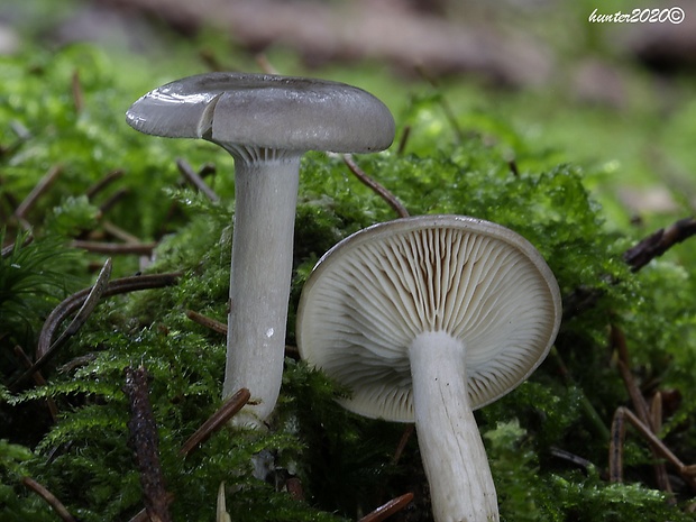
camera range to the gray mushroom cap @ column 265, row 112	15.7 centimetres
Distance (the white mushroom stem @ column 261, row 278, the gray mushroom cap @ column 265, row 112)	3.3 centimetres
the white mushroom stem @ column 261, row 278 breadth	1.0 centimetres
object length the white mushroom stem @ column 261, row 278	4.5 centimetres
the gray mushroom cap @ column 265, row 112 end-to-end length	3.8 centimetres
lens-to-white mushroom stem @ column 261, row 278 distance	18.0 centimetres
